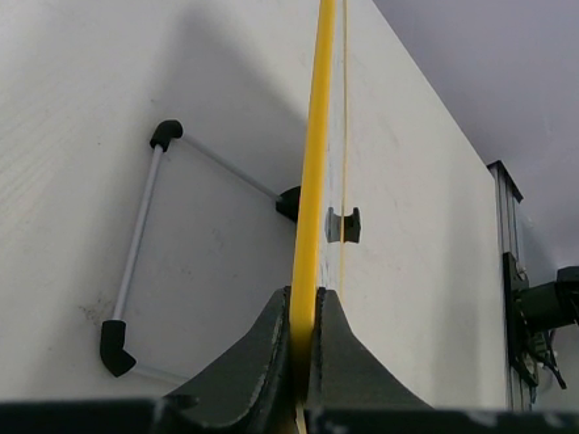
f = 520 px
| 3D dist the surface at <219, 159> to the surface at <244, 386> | 28 cm |
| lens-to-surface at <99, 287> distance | 25 cm |
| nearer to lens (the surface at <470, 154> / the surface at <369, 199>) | the surface at <369, 199> |
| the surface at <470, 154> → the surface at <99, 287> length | 69 cm |
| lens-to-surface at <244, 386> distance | 8 cm |
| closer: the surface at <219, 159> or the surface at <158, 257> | the surface at <158, 257> |
